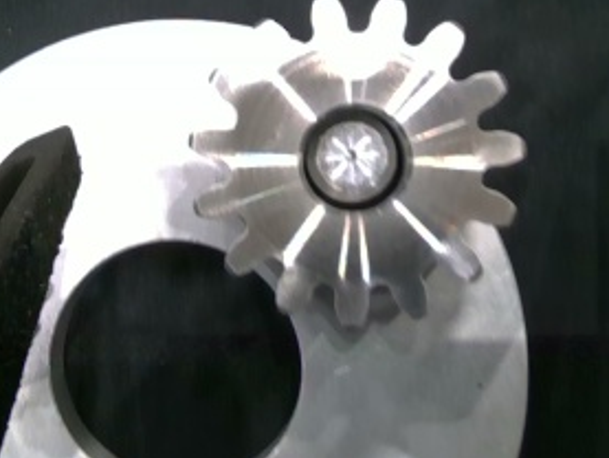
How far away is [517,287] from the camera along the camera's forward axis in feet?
0.48

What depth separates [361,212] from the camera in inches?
4.11

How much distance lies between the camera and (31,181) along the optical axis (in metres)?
0.10

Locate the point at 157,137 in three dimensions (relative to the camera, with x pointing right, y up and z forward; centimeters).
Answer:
(-2.9, 1.8, 13.7)

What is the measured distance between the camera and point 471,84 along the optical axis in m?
0.10

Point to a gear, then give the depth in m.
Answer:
(352,166), 0.104 m

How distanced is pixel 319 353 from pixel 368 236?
43 mm

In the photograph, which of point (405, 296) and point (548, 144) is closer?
point (405, 296)

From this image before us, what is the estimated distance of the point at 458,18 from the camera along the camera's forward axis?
0.14 meters

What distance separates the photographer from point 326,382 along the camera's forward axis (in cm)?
14.0

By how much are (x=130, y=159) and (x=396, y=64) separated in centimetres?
5.9

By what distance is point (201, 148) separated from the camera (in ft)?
0.35

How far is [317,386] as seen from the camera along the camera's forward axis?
140mm

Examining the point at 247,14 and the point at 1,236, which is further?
the point at 247,14

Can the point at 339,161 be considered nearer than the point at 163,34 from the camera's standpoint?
Yes

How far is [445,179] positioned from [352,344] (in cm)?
4.7

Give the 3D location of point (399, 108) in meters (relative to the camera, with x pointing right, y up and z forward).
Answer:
(0.014, 0.018, 0.104)

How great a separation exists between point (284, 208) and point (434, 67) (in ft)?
0.10
